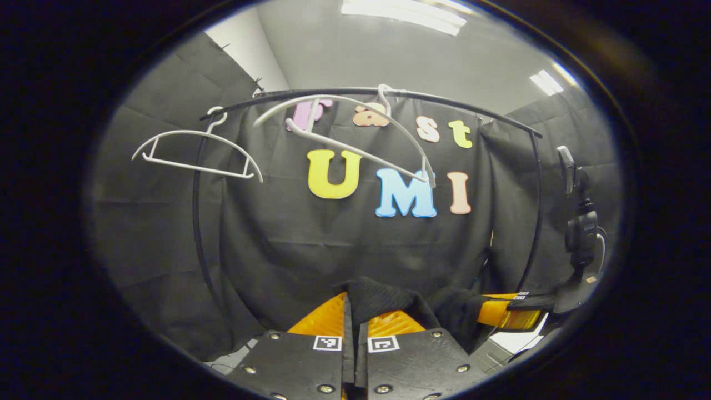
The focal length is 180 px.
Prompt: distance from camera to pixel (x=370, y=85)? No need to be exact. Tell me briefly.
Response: It's roughly 210 cm from the lens.

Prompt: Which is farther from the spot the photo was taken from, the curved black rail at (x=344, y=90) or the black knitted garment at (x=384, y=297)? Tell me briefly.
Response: The curved black rail is further away.

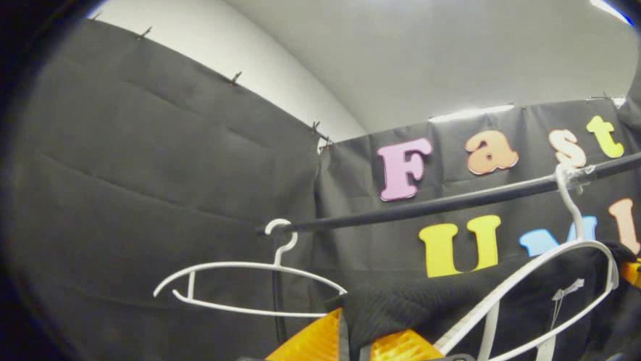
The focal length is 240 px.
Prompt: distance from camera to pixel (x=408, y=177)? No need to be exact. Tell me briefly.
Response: It's roughly 103 cm from the lens.

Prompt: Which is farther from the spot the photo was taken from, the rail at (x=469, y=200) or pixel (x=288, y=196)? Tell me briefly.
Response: Pixel (x=288, y=196) is further away.

